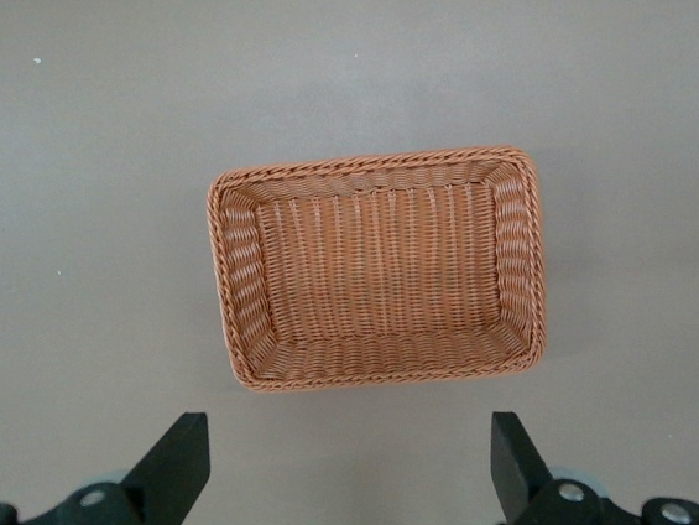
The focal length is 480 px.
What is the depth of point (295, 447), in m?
0.58
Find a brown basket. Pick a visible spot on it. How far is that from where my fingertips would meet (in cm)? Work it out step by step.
Where the fingertips would meet: at (351, 423), depth ≈ 16.4 cm
Brown basket: at (368, 268), depth ≈ 55.6 cm
Forward = object depth - fingertip depth = 55.6 - 16.4 = 39.2 cm
Right of the fingertips ≈ -0.5 cm
Down from the fingertips ≈ -3.2 cm
Straight-line distance = √(forward² + right² + down²) = √(39.2² + (-0.5)² + (-3.2)²) = 39.3 cm
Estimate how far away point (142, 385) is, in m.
0.58
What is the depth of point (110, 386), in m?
0.58
